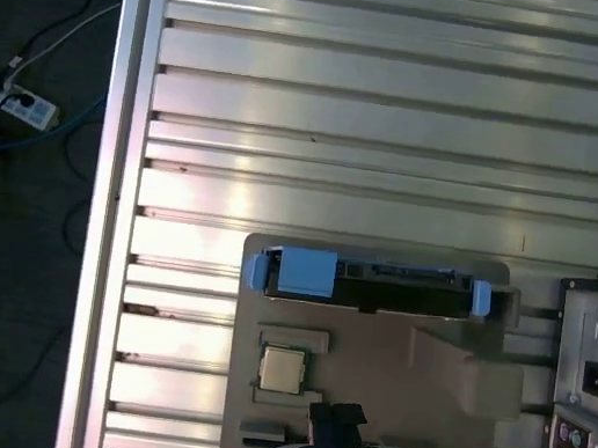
The disk at [376, 288] or the spot at [300, 421]: which one is farther away from the camera?
the spot at [300, 421]
The spot at [24, 374] or the spot at [457, 294]: which one is farther away from the camera?
the spot at [24, 374]
Please tell me the depth of the spot at [131, 206] as seen from the camera.
about 15 inches
How far from the camera would you say the spot at [282, 180] is?
about 15 inches
10 inches — is the spot at [577, 204] closer than that to the camera?
no
What's the distance from my viewpoint to the spot at [399, 438]?
about 14 inches
